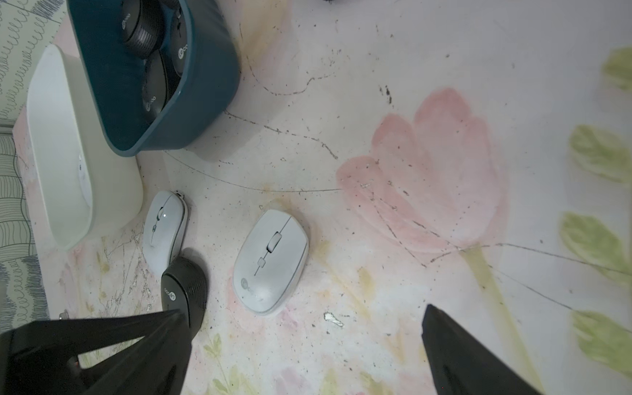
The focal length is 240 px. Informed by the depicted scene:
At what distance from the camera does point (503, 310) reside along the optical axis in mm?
160

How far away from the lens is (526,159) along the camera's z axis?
14.8 cm

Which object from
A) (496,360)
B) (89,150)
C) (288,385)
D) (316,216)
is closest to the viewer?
(496,360)

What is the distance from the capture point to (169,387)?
0.083m

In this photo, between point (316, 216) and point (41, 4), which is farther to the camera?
point (41, 4)

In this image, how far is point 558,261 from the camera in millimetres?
146

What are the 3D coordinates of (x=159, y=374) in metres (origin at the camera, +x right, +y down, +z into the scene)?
(-0.050, 0.052, 0.077)

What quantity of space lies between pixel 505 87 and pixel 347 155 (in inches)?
4.11

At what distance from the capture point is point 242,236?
0.256m

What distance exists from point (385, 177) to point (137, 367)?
0.165 metres

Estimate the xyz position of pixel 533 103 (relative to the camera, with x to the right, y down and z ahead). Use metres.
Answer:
(0.124, -0.050, 0.144)

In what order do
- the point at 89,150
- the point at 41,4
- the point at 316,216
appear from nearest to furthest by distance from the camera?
the point at 316,216, the point at 89,150, the point at 41,4

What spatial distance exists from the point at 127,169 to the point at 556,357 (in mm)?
441

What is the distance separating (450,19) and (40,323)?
0.296 m

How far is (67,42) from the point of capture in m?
0.416

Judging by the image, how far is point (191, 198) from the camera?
289 millimetres

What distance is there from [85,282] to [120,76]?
1.308 ft

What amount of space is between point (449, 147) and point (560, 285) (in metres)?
0.094

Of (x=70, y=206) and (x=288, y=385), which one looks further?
(x=70, y=206)

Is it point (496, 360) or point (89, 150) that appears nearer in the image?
point (496, 360)

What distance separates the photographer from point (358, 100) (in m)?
0.188

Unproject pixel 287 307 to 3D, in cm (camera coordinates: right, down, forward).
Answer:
(-2.8, 9.8, 23.8)

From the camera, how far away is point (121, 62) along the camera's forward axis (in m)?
0.276
